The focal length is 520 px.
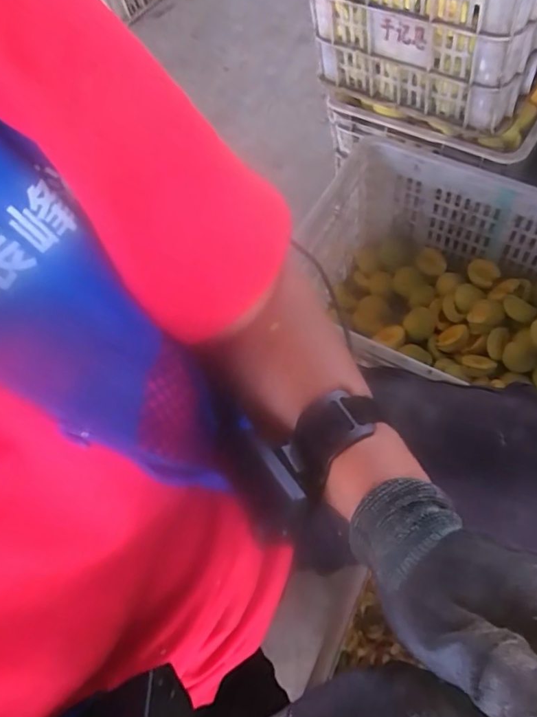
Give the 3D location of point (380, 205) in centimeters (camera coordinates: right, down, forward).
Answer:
(21.9, -28.5, 93.6)

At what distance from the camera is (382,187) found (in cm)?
90.1

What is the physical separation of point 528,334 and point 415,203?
300mm

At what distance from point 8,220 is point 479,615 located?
8.28 inches

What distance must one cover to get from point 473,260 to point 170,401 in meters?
0.79

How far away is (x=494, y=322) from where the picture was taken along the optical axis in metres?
0.82

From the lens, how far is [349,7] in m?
0.74

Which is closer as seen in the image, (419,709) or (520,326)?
(419,709)

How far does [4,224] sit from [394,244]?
886 millimetres

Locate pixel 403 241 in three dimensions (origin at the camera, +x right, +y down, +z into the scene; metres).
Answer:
(0.271, -0.226, 0.965)

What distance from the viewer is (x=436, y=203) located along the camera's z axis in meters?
0.86

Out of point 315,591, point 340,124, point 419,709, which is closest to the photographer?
point 419,709

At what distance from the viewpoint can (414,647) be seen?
0.20 meters

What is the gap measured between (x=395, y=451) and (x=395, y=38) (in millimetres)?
705

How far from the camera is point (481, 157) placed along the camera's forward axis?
775mm

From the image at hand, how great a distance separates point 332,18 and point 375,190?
0.28 m

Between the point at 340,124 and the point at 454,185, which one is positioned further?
the point at 340,124

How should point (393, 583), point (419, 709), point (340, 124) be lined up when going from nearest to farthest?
point (419, 709)
point (393, 583)
point (340, 124)

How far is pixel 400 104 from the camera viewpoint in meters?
0.82

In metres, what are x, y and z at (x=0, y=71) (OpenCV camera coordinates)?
(-0.076, -0.084, 0.161)

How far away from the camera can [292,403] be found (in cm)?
30.8

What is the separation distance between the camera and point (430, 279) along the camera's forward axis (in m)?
0.92
